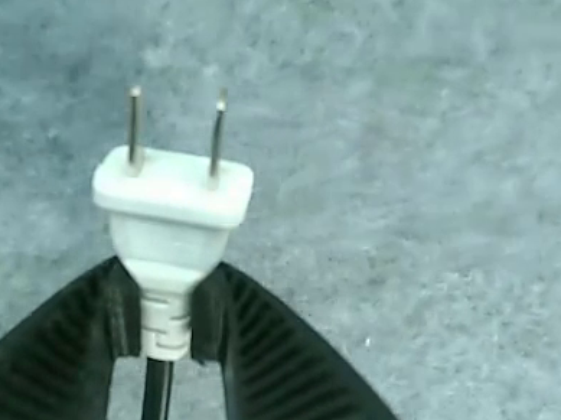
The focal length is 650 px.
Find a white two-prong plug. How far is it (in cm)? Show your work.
Location: (175, 205)
Edge pixels: (94, 187), (225, 241)
Apparent size = √((225 − 94)² + (241 − 187)²) = 142 px
True size ≈ 2.4 cm
Depth = focal length × true size ÷ apparent size = 650 × 2.4 ÷ 142 = 11.0 cm
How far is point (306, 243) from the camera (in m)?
0.15
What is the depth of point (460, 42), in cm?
14.4
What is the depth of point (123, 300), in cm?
11.3
